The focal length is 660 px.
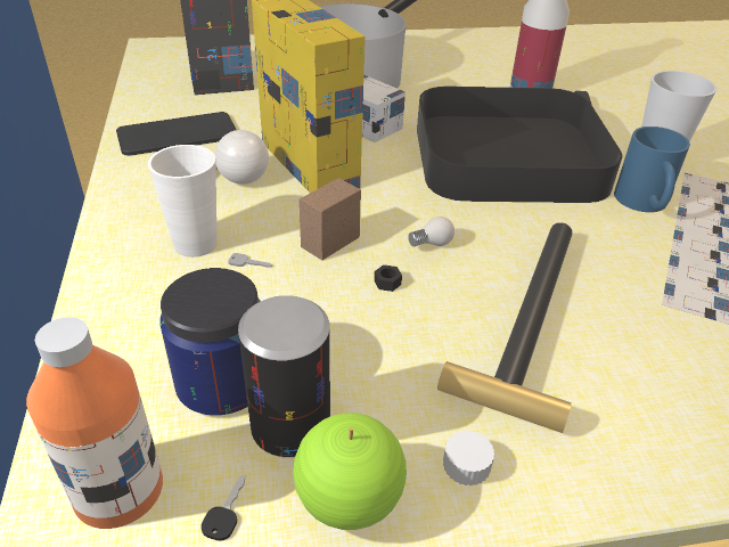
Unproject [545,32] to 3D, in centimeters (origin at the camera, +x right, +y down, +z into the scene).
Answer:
(26.7, -35.7, 98.4)

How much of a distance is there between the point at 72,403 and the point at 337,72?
464 mm

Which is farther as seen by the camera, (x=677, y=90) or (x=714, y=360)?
(x=677, y=90)

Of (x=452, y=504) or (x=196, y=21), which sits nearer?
(x=452, y=504)

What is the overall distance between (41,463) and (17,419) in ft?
1.601

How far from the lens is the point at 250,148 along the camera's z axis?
2.632 ft

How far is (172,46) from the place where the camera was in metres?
1.190

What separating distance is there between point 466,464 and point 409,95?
2.296 feet

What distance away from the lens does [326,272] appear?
0.715 m

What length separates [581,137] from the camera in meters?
0.964

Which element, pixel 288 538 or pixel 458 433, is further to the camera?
pixel 458 433

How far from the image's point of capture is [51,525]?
48.4 cm

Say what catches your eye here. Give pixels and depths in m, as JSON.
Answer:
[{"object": "key", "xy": [222, 516], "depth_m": 0.490}, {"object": "tray", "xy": [515, 141], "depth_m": 0.947}, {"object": "cup", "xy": [187, 196], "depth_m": 0.670}, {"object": "can", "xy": [285, 370], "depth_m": 0.465}]

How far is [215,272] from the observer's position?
55.0cm

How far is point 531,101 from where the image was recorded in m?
0.991

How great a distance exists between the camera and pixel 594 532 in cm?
49.3

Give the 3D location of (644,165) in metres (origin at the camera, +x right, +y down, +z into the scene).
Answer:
(0.333, -0.128, 0.791)

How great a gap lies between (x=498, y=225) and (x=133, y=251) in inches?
16.54
